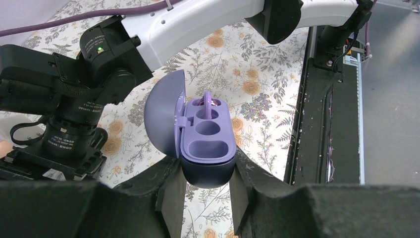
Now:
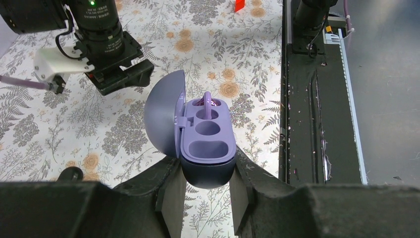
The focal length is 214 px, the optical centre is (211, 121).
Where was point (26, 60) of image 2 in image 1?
[69, 29]
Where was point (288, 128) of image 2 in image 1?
[300, 131]
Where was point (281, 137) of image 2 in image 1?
[292, 138]
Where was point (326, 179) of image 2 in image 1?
[328, 181]
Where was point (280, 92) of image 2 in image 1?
[297, 98]
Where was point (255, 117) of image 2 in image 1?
[271, 115]
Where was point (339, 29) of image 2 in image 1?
[358, 54]
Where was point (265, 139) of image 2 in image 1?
[277, 136]
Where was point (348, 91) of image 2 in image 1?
[358, 109]
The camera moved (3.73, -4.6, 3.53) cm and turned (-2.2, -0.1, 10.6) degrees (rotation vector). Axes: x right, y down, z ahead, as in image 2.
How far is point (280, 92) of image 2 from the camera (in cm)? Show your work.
In image 1: (297, 98)
Lens distortion: small
Corrected for the turn = (297, 98) rotated by (2.2, 0.1, -10.6) degrees = (291, 74)
Shift in y = 74 - 92 = -18 px
Pixels from centre = 74 - 121 = -47 px
Depth = (focal length * move down - pixels from centre * move ahead) / shift = (214 * (-4.6) - (-47) * 3.53) / (-18) = (-984.4 - (-165.91)) / (-18) = -818.49 / (-18) = 45.5 cm
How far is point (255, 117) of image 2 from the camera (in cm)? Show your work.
In image 1: (271, 115)
Lens distortion: small
Corrected for the turn = (271, 115) rotated by (2.2, 0.1, -10.6) degrees = (269, 96)
Shift in y = 96 - 117 = -21 px
Pixels from centre = 96 - 121 = -25 px
Depth = (focal length * move down - pixels from centre * move ahead) / shift = (214 * (-4.6) - (-25) * 3.53) / (-21) = (-984.4 - (-88.25)) / (-21) = -896.15 / (-21) = 42.7 cm
